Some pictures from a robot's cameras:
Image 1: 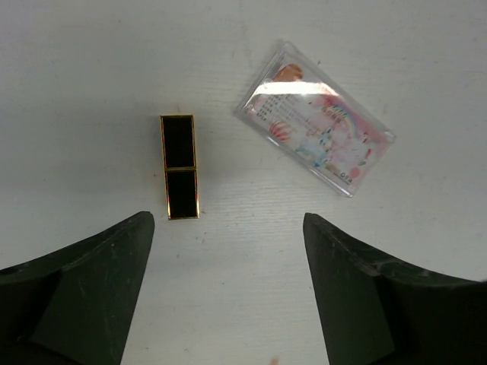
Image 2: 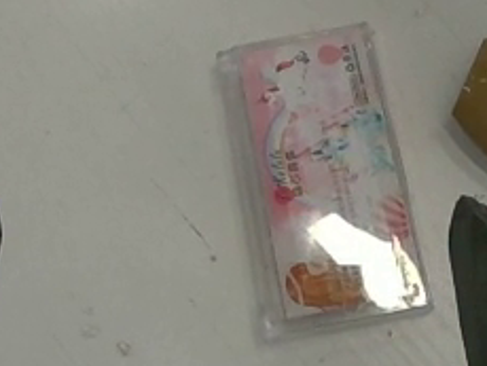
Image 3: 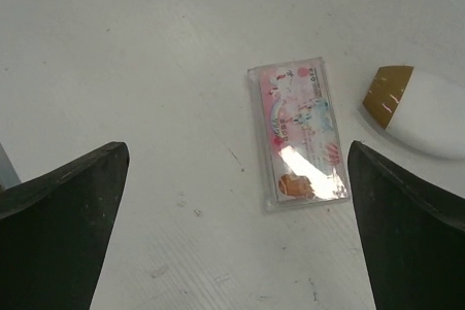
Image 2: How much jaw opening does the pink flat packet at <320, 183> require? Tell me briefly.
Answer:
The pink flat packet at <320, 183> measures 0.065 metres across.
